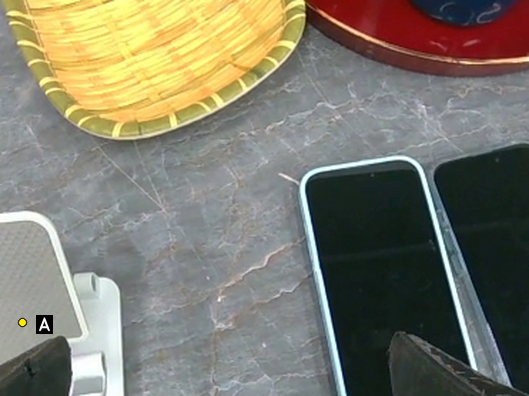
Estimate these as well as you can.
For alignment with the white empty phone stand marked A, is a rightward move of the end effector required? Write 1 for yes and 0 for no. 0
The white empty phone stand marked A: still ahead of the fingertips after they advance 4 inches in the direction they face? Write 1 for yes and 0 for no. 0
